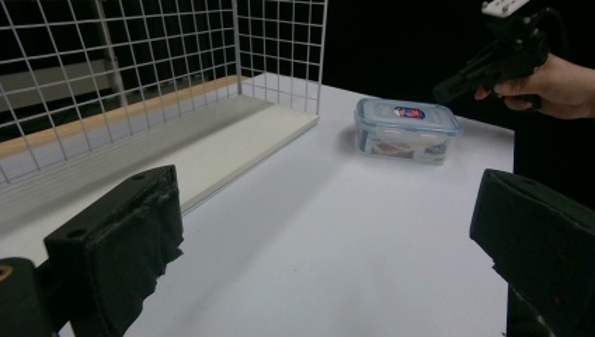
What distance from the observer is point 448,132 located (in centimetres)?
36.0

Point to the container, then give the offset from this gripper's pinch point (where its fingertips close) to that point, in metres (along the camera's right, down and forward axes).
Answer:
[407, 129], offset (0.123, -0.054, 0.252)

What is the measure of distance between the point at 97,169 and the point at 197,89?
26.9cm

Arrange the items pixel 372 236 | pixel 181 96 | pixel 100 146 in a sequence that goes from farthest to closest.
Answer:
1. pixel 181 96
2. pixel 100 146
3. pixel 372 236

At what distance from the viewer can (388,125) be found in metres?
0.37

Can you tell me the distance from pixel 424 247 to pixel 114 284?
25.3 cm

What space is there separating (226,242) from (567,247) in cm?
23.2

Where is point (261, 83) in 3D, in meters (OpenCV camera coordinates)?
(-0.070, -0.166, 0.594)

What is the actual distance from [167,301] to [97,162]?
19.9 cm

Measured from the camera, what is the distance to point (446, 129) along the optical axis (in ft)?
1.18

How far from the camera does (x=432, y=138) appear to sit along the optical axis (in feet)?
1.20

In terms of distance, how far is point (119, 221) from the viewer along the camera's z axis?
0.07 m

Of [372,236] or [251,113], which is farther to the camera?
[251,113]

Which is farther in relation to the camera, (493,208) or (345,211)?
(345,211)

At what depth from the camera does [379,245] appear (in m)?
0.26

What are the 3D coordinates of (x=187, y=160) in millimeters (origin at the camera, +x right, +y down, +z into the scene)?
(-123, -9, 340)

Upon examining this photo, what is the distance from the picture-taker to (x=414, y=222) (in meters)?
0.29

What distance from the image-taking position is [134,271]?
7.0cm
